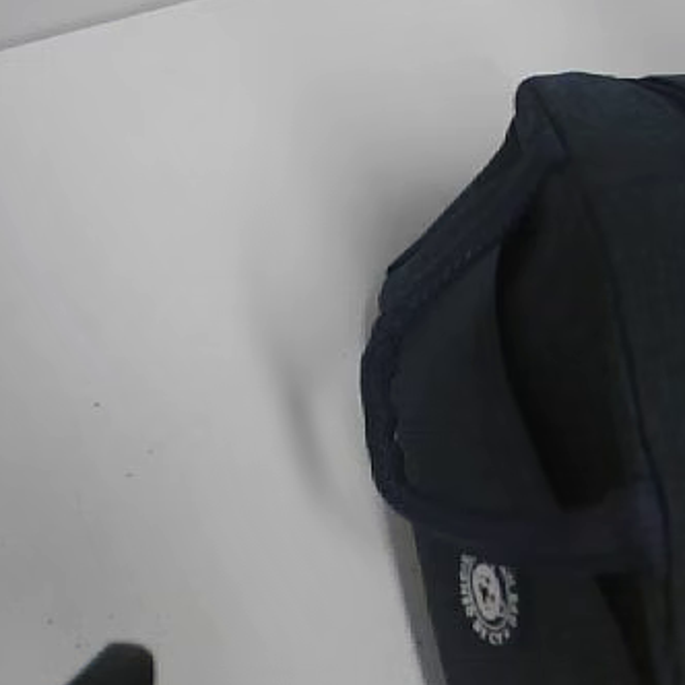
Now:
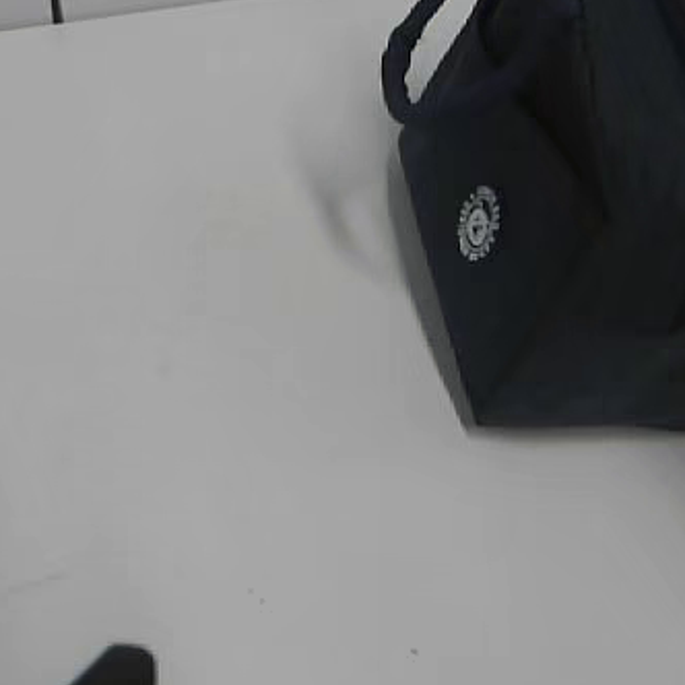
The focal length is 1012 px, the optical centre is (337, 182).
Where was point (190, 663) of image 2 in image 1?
out of view
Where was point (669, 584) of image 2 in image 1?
out of view
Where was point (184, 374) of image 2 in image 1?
out of view
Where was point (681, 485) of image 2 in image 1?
out of view
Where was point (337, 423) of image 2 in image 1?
out of view
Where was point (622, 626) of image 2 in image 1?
out of view
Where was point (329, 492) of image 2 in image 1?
out of view
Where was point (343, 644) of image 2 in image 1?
out of view
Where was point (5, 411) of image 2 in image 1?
out of view
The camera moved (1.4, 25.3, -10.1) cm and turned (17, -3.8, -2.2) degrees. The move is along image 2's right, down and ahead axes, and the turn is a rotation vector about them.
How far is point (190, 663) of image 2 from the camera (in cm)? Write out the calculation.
Match in image 1: out of view, so can't triangulate
Estimated depth ≈ 33.3 cm
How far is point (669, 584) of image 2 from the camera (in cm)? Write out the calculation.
Match in image 1: out of view, so can't triangulate
Estimated depth ≈ 35.9 cm
